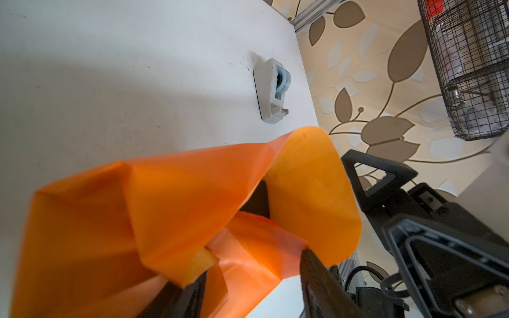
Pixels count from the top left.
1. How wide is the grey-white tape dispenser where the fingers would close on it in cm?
6.7
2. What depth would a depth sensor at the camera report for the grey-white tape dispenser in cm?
36.2
